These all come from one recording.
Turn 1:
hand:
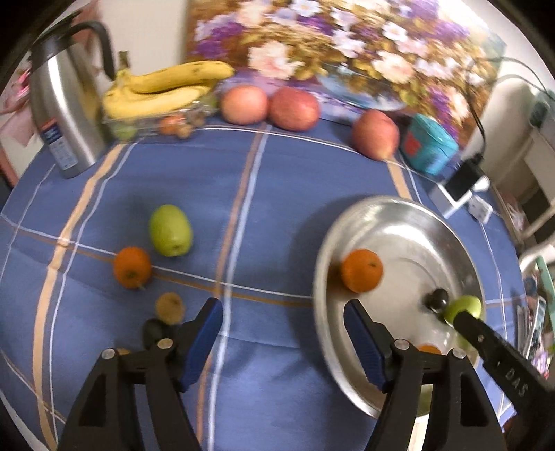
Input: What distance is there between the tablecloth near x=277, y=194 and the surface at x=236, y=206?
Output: Approximately 4.7 cm.
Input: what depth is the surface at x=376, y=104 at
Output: It's about 28.9 cm away.
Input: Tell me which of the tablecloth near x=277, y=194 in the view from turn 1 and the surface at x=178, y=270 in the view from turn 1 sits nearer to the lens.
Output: That would be the surface at x=178, y=270 in the view from turn 1.
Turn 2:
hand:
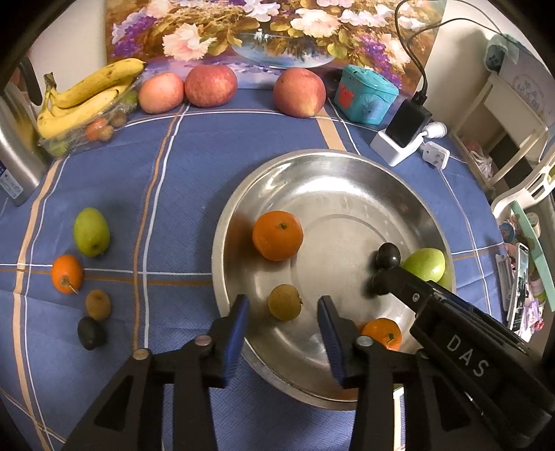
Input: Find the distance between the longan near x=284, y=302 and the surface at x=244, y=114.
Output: About 24.7 cm.
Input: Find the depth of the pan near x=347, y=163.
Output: I'd say 20.5 cm.
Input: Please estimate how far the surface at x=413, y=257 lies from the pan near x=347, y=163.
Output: Looks like 11.7 cm.
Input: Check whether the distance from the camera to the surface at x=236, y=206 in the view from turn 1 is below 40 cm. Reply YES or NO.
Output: YES
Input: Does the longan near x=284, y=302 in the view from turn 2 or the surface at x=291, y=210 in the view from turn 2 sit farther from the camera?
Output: The surface at x=291, y=210 in the view from turn 2 is the more distant one.
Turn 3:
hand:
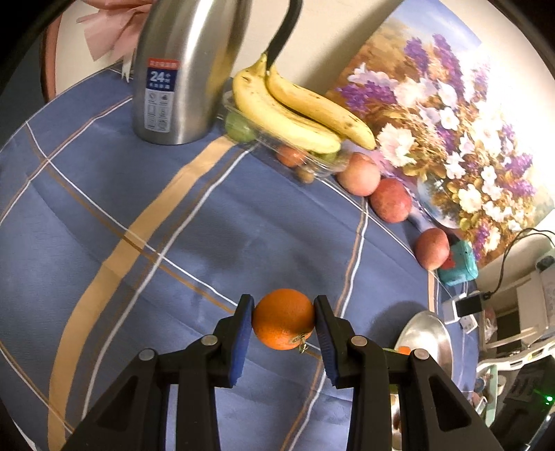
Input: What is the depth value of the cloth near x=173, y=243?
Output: It's about 18.2 cm away.
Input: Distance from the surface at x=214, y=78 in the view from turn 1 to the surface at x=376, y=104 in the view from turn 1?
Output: 27.2 cm or so.
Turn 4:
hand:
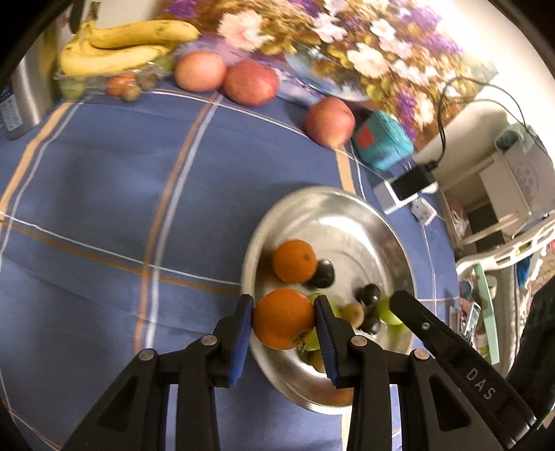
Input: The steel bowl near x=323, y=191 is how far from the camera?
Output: Close to 21.4 cm.
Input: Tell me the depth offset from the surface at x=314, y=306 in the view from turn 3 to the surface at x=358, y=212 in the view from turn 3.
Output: The surface at x=358, y=212 in the view from turn 3 sits 19.8 cm further back.
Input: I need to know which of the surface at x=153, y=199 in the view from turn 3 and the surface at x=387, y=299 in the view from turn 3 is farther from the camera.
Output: That would be the surface at x=387, y=299 in the view from turn 3.
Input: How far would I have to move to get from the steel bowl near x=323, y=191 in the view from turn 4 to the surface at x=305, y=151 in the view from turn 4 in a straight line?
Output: approx 9.2 cm
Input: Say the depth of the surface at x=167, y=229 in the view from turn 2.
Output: Around 17.0 cm.
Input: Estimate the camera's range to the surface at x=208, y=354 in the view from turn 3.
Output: Approximately 6.8 cm.
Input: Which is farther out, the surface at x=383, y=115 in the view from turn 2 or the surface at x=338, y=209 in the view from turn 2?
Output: the surface at x=383, y=115 in the view from turn 2
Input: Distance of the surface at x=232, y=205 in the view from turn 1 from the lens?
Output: It's 21.2 cm away.
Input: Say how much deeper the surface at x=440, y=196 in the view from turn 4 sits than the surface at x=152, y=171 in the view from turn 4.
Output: That's about 36.0 cm.
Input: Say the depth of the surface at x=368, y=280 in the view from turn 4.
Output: 24.8 cm or so.
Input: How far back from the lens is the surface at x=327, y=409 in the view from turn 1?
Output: Around 13.4 cm.
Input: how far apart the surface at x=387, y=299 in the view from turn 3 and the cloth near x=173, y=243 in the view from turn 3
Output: About 27.9 cm, straight-line.
